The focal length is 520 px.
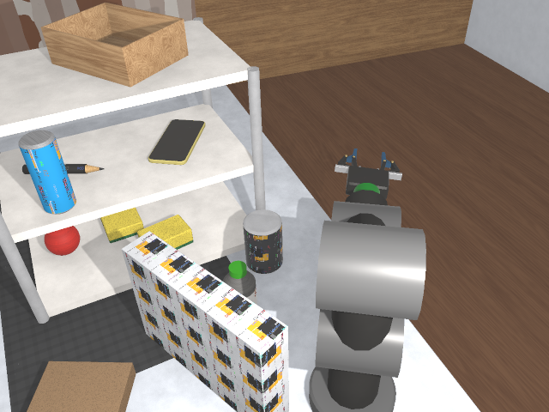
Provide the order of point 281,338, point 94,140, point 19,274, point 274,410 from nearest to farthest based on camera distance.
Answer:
point 281,338
point 274,410
point 19,274
point 94,140

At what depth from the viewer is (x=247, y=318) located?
26.32 inches

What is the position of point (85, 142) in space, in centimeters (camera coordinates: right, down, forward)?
(-37.8, -12.8, 103.1)

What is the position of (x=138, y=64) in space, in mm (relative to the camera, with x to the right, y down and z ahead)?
(-211, -218, 798)

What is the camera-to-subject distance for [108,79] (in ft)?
2.683

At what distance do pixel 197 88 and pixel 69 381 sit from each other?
499 mm

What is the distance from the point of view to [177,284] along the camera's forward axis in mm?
718

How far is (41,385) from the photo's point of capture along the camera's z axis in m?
0.797

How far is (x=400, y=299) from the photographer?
20.71 inches

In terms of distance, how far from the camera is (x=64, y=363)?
82.7 cm

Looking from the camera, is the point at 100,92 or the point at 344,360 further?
the point at 100,92

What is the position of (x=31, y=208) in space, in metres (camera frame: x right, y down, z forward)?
(-0.410, 0.004, 0.869)

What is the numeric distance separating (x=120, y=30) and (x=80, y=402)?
640mm

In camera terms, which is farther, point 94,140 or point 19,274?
point 94,140

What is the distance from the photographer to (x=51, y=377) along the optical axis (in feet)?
2.651

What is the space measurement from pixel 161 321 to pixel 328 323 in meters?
0.294

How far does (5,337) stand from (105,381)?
0.243m

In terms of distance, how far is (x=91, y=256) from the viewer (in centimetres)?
104.1

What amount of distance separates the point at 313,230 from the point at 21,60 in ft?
2.105

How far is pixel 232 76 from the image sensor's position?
2.730 feet

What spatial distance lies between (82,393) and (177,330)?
0.560ft

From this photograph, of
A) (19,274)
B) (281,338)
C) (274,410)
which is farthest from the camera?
(19,274)

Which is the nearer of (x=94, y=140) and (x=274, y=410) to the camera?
(x=274, y=410)
